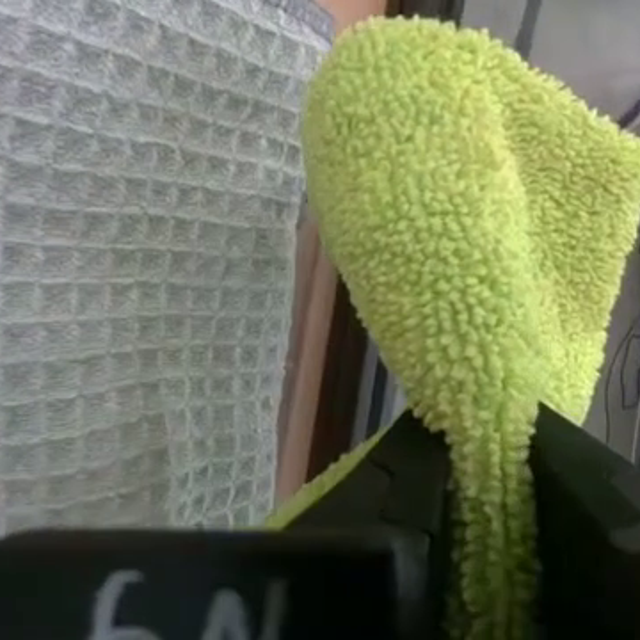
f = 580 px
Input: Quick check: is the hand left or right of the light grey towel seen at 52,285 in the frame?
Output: Right
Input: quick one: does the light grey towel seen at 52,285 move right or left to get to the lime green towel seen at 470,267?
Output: Right
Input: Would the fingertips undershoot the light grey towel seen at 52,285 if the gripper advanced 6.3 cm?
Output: No
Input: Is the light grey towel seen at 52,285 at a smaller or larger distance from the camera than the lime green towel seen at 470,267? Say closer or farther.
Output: Farther
